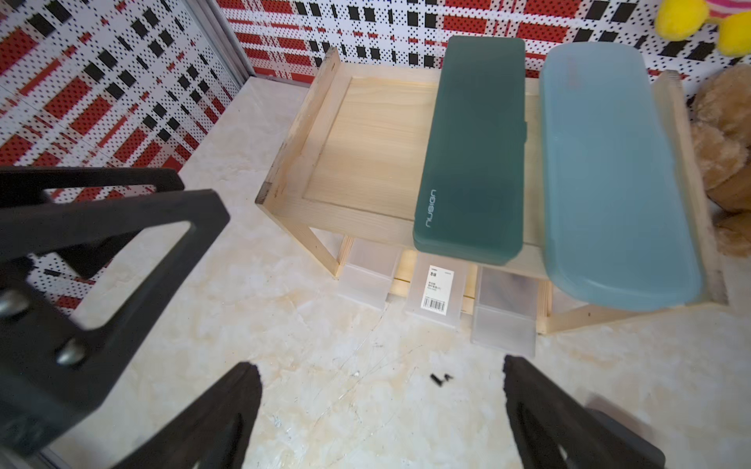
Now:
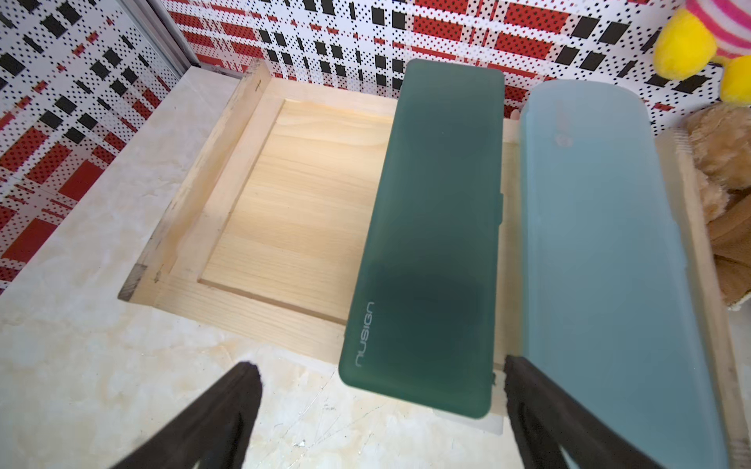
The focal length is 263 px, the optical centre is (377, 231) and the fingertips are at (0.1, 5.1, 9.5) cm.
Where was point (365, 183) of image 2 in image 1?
[419, 130]
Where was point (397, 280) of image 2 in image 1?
[451, 179]
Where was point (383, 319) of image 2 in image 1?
[442, 203]
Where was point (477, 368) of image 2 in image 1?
[511, 230]
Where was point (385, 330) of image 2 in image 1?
[444, 211]
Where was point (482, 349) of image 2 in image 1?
[514, 219]
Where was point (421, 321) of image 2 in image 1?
[469, 202]
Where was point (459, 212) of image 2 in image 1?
[493, 135]
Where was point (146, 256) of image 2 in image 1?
[270, 177]
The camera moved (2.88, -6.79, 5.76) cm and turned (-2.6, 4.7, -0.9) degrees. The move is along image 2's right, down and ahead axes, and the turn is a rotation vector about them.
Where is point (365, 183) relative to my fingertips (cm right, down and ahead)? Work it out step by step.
Match in image 1: (419, 130)
Lens distortion: small, but non-square pixels can throw off triangulation
Depth by eye ≈ 19.2 cm
Right of the camera ≈ -0.8 cm
Down from the camera ≈ -3.2 cm
From the fingertips = (right, down, depth) − fingertips = (-0.8, -3.2, 19.2) − (0.1, 5.1, 9.5) = (-0.9, -8.3, 9.7) cm
Between the fingers? no
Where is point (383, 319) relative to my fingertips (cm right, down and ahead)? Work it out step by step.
Match in image 1: (442, 203)
Lens distortion: small
Corrected for the turn = (442, 203) rotated by (2.6, -4.7, 0.9) degrees = (420, 192)
Shift in y = 192 − 319 = -127 px
Pixels from centre = 192 − 231 = -39 px
Depth = (focal length × move down − pixels from centre × move ahead) ÷ shift = (263 × (-6.79) − (-39) × 5.76) ÷ (-127) = (-1785.77 − (-224.64)) ÷ (-127) = -1561.13 ÷ (-127) = 12.3 cm
Right of the camera ≈ 0.3 cm
Down from the camera ≈ 3.9 cm
From the fingertips = (right, down, depth) − fingertips = (0.3, 3.9, 12.3) − (0.1, 5.1, 9.5) = (0.2, -1.2, 2.8) cm
Between the fingers? no
